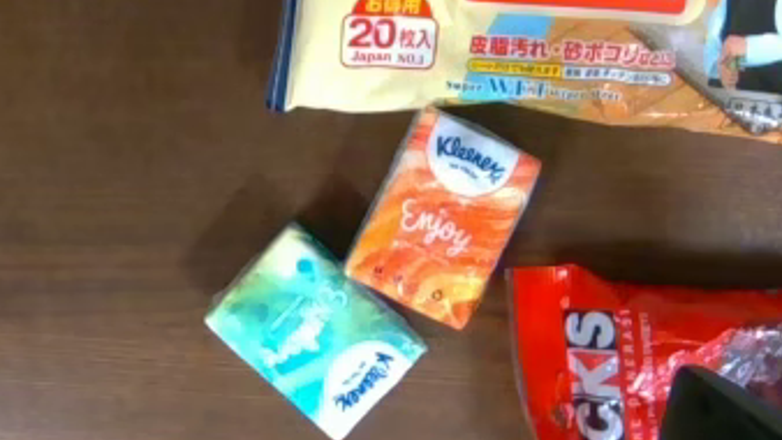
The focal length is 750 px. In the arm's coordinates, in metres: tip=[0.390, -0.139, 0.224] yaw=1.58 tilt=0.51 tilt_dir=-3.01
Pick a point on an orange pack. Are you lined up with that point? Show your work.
Orange pack: pixel (459, 188)
Spot straight below the gripper: (332, 257)
Offset right in the image ≈ 0.050 m
Offset up in the image ≈ 0.028 m
Image right, in the arm's axes = (cos(yaw), sin(yaw)) = (cos(1.58), sin(1.58)) = (-0.009, 1.000)
Image up, in the arm's axes = (-sin(yaw), cos(yaw)) = (-1.000, -0.009)
Move = offset right · image right + offset up · image up = 0.050 · (-0.009, 1.000) + 0.028 · (-1.000, -0.009) = (-0.028, 0.050) m
Target = tip + move = (0.390, -0.139) + (-0.028, 0.050) = (0.362, -0.089) m
Distance to move = √((-0.028)² + 0.050²) = 0.057 m
Lined up (within 0.02 m)? 0.057 ≥ 0.02, so no
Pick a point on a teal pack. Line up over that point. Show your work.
Teal pack: pixel (308, 327)
Spot straight below the gripper: (332, 257)
Offset right in the image ≈ -0.009 m
Offset up in the image ≈ -0.028 m
Image right, in the arm's axes = (cos(yaw), sin(yaw)) = (cos(1.58), sin(1.58)) = (-0.009, 1.000)
Image up, in the arm's axes = (-sin(yaw), cos(yaw)) = (-1.000, -0.009)
Move = offset right · image right + offset up · image up = -0.009 · (-0.009, 1.000) + (-0.028) · (-1.000, -0.009) = (0.028, -0.009) m
Target = tip + move = (0.390, -0.139) + (0.028, -0.009) = (0.418, -0.148) m
Distance to move = √(0.028² + (-0.009)²) = 0.029 m
Already lined up (within 0.02 m)? 0.029 ≥ 0.02, so no
